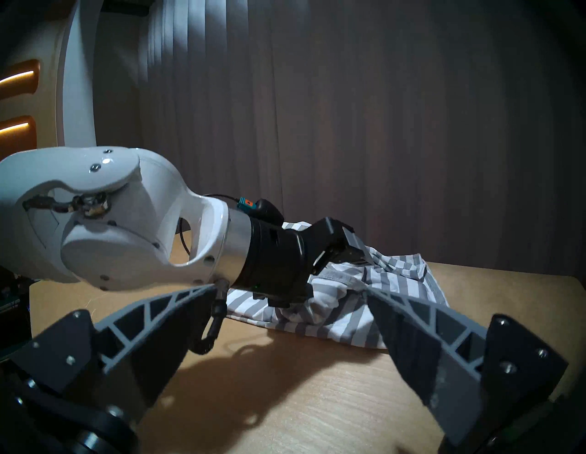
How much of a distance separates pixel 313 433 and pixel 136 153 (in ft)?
0.855

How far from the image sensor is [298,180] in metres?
1.198

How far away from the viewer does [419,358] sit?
6.9 cm

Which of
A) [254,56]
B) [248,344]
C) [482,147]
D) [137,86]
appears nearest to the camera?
[248,344]

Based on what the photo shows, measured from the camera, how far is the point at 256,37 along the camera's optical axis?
111.9 cm

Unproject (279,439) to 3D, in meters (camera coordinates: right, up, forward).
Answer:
(-0.008, -0.179, 0.158)

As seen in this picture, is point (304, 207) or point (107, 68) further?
point (107, 68)

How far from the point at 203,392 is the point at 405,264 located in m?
0.363

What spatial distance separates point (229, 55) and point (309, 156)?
87.7cm

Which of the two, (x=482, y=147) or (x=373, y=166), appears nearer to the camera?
(x=482, y=147)

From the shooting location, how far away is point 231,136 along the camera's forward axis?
1408 mm

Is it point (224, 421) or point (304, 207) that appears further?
point (304, 207)

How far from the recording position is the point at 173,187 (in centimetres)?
17.6

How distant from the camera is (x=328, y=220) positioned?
21.6 centimetres

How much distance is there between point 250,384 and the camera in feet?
0.710

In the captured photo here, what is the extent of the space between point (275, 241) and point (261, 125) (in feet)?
3.953

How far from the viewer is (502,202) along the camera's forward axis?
691 millimetres

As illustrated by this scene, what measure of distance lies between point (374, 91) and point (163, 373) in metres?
1.071

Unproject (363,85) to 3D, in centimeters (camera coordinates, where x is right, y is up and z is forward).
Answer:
(31.0, 59.0, 88.0)

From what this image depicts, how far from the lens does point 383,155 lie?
0.912 m

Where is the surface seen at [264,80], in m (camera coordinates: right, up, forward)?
(-0.142, 0.802, 1.166)

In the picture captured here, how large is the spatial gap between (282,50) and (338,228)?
1.244 meters

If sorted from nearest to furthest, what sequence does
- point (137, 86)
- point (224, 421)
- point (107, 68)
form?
1. point (224, 421)
2. point (107, 68)
3. point (137, 86)
